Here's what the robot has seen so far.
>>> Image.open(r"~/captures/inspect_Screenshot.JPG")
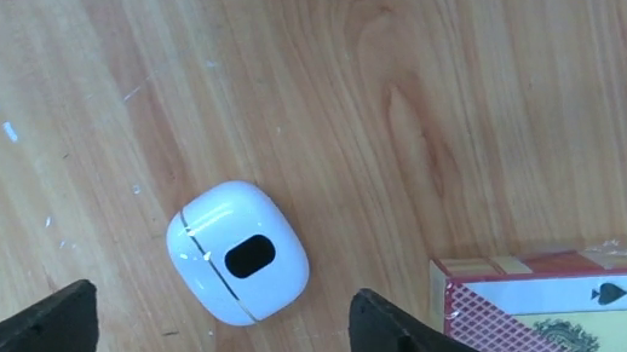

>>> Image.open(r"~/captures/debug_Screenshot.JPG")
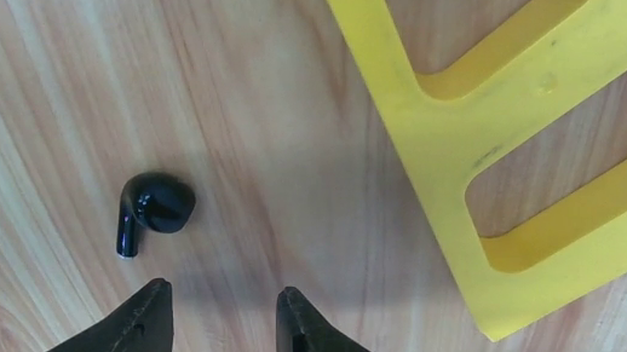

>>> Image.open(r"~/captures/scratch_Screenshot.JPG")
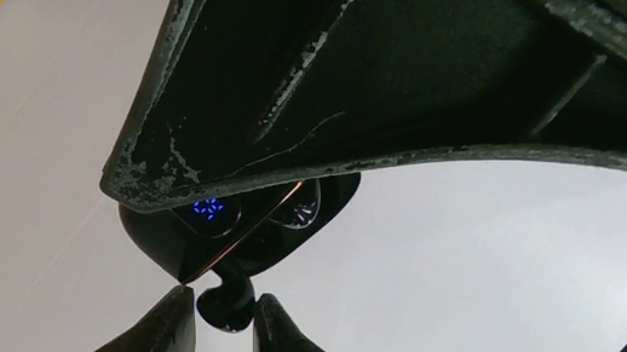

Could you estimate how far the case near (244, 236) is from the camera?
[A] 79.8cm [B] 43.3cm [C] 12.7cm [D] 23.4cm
[C] 12.7cm
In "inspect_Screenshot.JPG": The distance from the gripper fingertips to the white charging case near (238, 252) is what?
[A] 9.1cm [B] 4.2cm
[B] 4.2cm
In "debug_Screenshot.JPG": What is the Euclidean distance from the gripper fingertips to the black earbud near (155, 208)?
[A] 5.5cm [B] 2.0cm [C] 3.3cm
[C] 3.3cm
